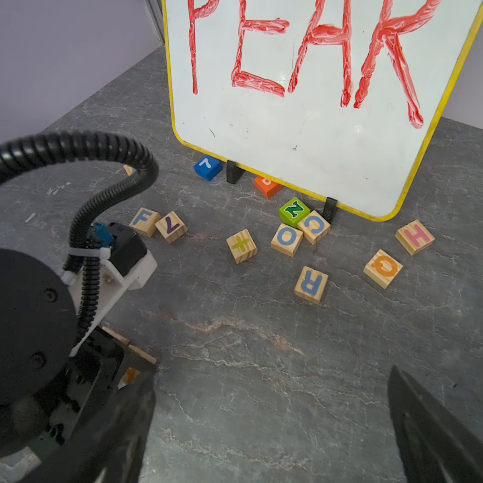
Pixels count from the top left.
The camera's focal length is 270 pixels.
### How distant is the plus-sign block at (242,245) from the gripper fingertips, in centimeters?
24.4 centimeters.

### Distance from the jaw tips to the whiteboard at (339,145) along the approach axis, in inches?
10.2 inches.

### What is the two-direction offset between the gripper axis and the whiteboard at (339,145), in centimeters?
Right 7.7 centimeters, up 3.6 centimeters.

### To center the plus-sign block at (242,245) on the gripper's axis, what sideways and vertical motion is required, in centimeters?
Left 3.6 centimeters, down 7.1 centimeters.

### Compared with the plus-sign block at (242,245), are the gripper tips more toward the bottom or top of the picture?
Bottom.

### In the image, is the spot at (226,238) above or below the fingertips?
Above.

